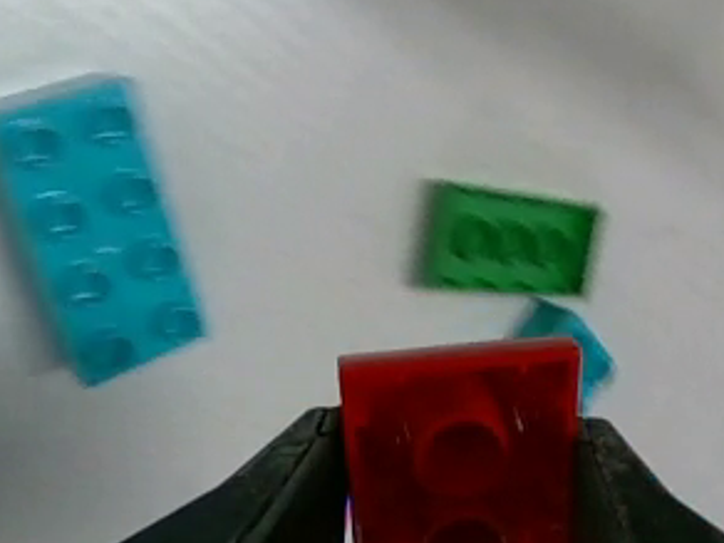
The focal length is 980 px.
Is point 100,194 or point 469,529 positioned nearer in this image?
point 469,529

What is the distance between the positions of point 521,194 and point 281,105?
0.269 feet

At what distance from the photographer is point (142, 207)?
0.224 meters

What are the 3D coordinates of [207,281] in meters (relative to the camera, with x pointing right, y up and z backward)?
(-0.039, -0.003, -0.261)

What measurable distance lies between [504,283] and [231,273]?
0.296 feet

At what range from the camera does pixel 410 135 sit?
11.22 inches

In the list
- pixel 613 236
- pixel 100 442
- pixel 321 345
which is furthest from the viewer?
pixel 613 236

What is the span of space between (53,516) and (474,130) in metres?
0.159

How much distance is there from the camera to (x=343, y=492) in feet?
0.444

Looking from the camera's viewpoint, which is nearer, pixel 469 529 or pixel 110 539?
pixel 469 529

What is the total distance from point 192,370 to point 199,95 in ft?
0.233

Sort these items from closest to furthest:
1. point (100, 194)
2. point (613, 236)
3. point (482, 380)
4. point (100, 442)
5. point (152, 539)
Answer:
point (152, 539), point (482, 380), point (100, 194), point (100, 442), point (613, 236)

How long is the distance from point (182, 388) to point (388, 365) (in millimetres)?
143

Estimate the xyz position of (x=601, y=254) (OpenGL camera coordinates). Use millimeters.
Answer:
(85, 6, -339)

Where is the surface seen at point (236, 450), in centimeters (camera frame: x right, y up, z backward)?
(-3.4, -5.0, -27.6)

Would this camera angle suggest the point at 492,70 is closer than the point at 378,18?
No

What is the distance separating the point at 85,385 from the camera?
0.754 feet

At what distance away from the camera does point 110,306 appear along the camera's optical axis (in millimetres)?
228

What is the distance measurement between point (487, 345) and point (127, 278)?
0.117 meters

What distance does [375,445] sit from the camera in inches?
5.21

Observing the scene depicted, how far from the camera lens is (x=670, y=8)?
33.2 centimetres

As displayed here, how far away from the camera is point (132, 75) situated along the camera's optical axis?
0.239 metres

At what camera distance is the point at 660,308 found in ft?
1.192
